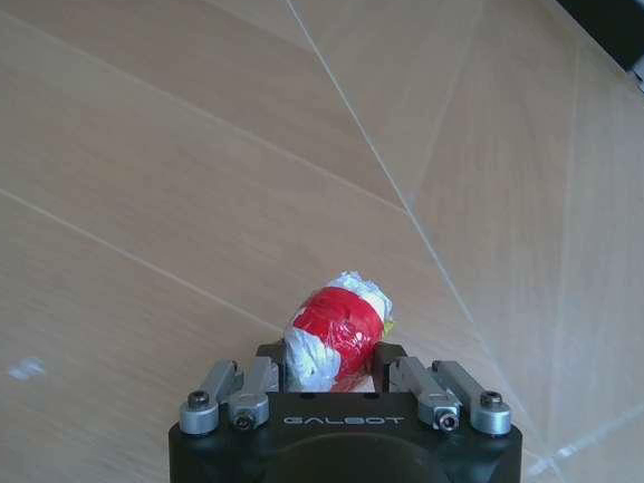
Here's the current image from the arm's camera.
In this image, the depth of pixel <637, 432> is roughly 32cm.
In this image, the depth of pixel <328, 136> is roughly 39cm.
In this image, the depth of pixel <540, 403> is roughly 31cm.
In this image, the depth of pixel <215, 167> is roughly 33cm.
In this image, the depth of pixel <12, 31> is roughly 35cm.
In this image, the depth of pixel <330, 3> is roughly 50cm.
